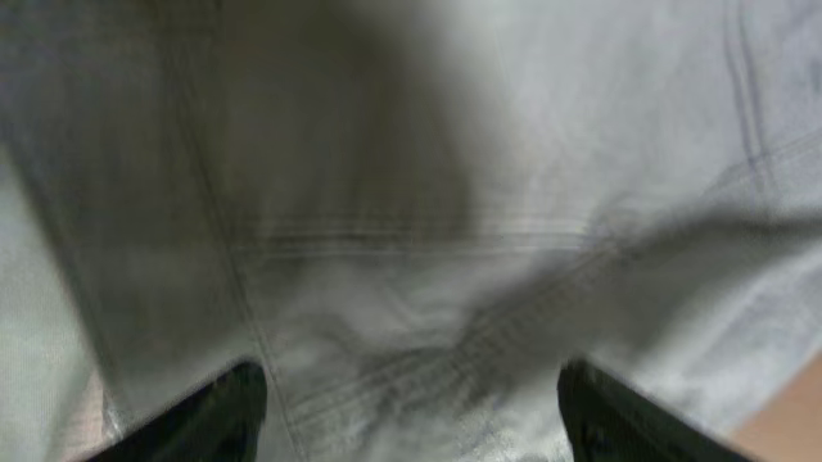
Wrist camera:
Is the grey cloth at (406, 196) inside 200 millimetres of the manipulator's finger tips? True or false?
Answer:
True
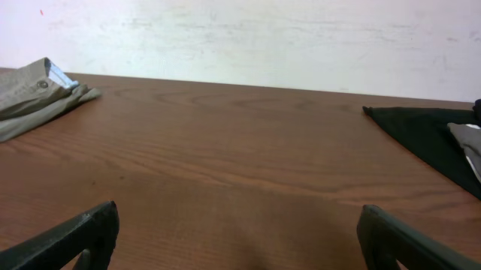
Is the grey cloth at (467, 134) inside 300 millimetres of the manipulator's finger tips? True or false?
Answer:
False
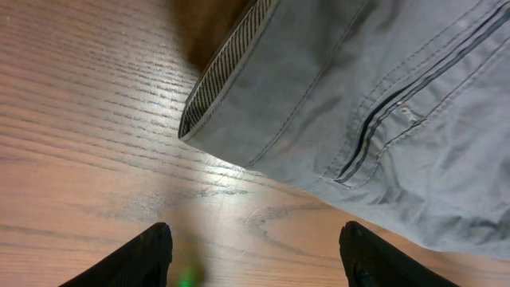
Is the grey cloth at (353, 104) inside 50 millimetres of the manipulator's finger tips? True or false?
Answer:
False
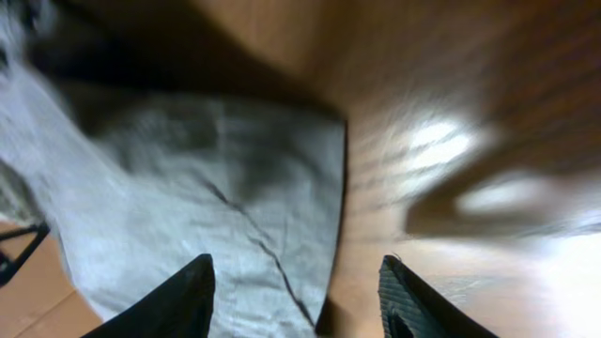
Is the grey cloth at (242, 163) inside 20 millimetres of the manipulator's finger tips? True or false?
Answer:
False
